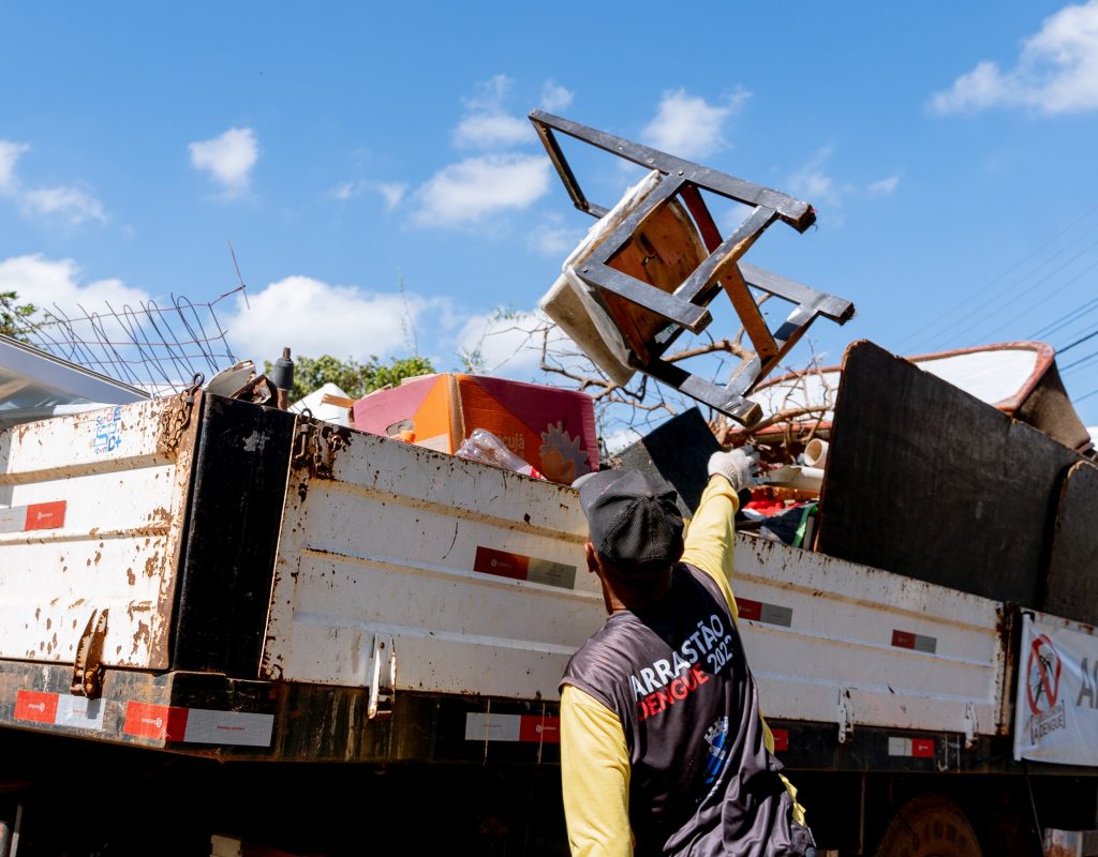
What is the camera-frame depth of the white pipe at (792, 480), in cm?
500.0
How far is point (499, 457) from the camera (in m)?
3.287
